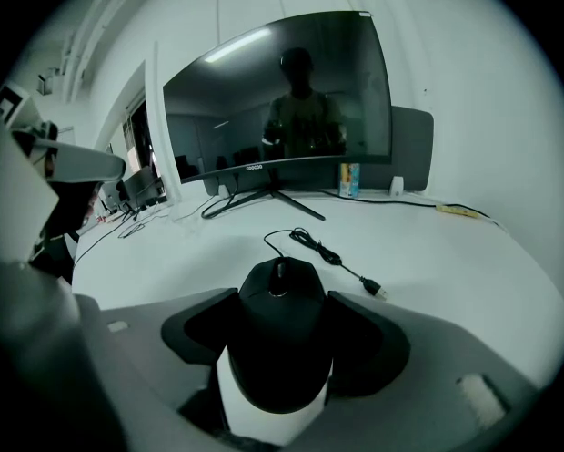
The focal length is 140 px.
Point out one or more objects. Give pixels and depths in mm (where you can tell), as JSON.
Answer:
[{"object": "loose USB plug", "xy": [376, 289], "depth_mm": 119}, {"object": "black computer mouse", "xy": [281, 349]}]

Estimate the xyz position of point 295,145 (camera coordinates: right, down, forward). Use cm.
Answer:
(2.8, -17.2, 26.7)

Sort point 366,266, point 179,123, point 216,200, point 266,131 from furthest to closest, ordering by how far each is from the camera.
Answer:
point 216,200
point 179,123
point 266,131
point 366,266

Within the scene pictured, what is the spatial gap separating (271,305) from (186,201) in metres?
0.700

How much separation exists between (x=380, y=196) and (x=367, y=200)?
2.35 inches

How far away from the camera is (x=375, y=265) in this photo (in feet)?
0.513

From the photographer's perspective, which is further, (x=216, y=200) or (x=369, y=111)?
(x=216, y=200)

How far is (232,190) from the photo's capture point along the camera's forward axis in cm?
49.3

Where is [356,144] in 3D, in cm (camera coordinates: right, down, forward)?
(14.9, -16.3, 23.1)

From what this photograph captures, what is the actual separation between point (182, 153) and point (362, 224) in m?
0.537

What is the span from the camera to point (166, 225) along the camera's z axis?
378 millimetres

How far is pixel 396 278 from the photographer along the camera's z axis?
13.3 centimetres

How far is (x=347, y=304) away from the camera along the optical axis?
0.075 metres

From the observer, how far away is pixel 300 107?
0.730 ft

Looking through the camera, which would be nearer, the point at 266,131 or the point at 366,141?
the point at 366,141

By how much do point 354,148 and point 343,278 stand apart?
0.246 m

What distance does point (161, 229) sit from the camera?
35.9cm

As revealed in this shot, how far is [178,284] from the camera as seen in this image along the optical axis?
16.9 cm
